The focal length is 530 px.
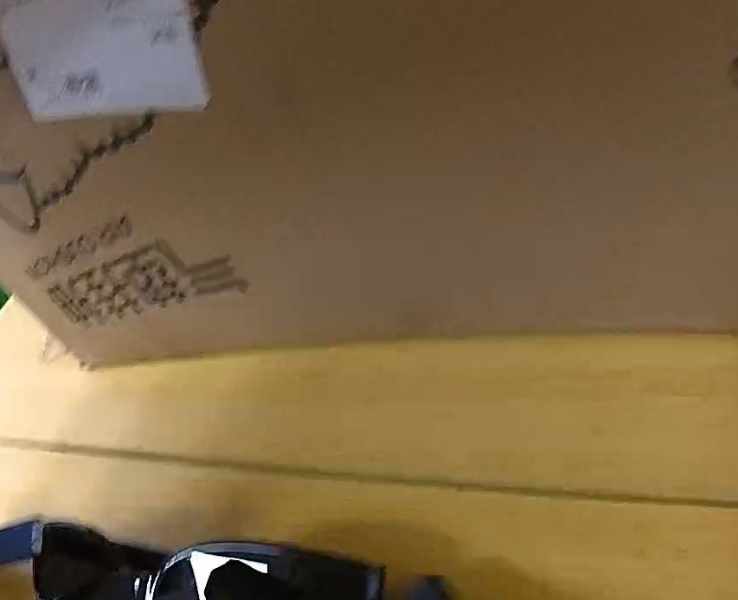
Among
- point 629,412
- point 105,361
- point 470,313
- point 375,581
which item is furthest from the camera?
point 105,361

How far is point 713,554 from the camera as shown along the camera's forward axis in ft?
0.298

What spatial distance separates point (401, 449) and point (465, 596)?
5.0 cm

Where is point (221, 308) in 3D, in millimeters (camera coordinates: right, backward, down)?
(-57, -202, 2)

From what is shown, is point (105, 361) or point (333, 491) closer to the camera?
point (333, 491)

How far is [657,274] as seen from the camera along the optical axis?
0.125 meters

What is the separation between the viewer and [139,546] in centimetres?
15.7

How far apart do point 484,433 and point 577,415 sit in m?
0.027

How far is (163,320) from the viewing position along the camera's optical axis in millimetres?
221

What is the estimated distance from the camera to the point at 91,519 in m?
0.184

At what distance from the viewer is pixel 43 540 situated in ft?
0.449

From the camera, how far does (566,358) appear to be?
0.149 metres

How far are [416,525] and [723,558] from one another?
0.080 meters

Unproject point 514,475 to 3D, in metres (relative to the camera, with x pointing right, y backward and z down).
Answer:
(0.039, -0.129, 0.043)

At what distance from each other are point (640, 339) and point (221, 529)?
0.143 metres

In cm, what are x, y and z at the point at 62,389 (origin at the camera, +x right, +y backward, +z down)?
(-18.8, -28.7, 4.8)

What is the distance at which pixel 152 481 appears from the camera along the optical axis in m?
0.186

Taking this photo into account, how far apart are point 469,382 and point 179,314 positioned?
12.5 centimetres

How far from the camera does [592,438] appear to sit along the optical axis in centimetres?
12.7

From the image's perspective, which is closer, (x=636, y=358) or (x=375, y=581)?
(x=375, y=581)

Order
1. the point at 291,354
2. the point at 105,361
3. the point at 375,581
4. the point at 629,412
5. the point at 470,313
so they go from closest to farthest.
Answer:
the point at 375,581
the point at 629,412
the point at 470,313
the point at 291,354
the point at 105,361

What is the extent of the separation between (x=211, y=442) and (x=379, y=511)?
0.267ft
